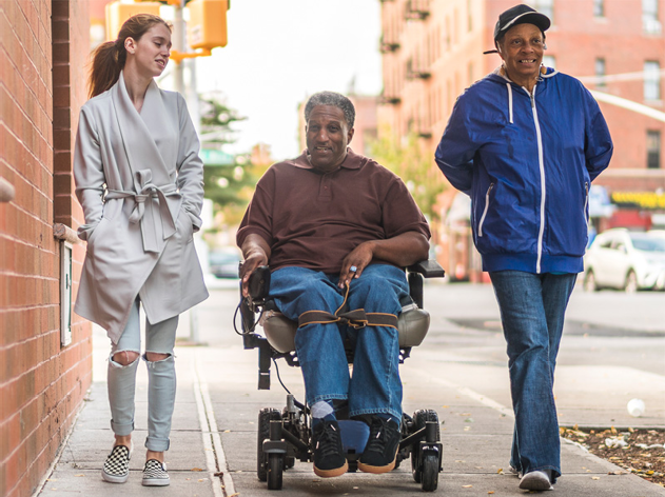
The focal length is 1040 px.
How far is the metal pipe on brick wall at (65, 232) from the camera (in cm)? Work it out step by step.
Endpoints: (53, 231), (80, 239)
Real size ~ 14.9 cm
Size in pixels = sqrt((80 - 53)**2 + (239 - 231)**2) = 28 px
Depth = focal length * real size / size in pixels = 1040 * 14.9 / 28 = 553.4 cm
